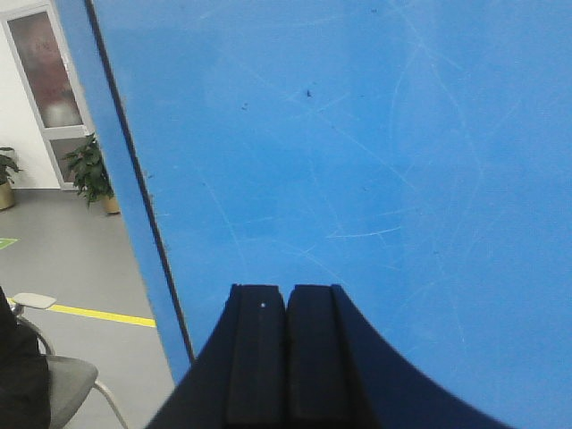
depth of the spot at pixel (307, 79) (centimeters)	24.1
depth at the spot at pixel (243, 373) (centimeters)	8.2
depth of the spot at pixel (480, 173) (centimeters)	24.1
